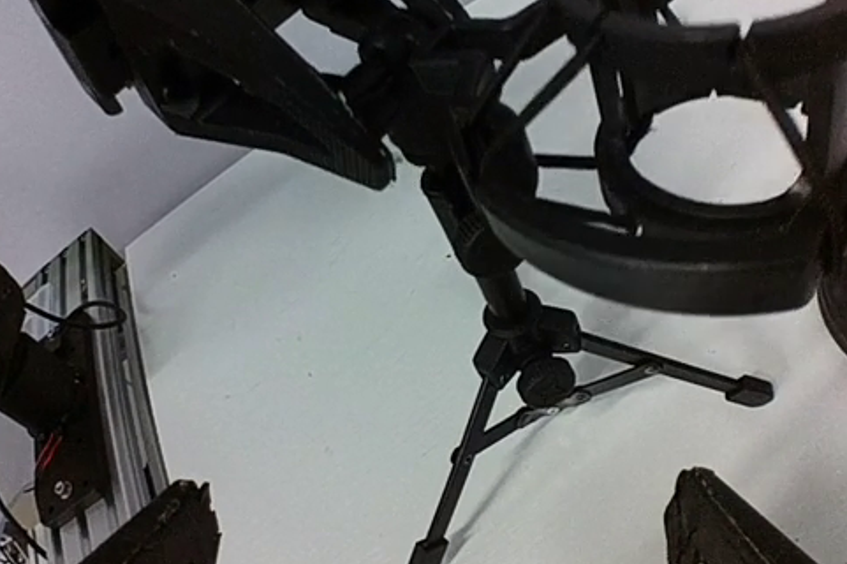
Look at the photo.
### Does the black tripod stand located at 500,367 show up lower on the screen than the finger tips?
no

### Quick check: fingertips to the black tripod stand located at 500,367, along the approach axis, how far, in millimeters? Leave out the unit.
114

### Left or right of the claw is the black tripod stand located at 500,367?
right

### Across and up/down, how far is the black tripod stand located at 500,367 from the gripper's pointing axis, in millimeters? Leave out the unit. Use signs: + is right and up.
(24, -66)

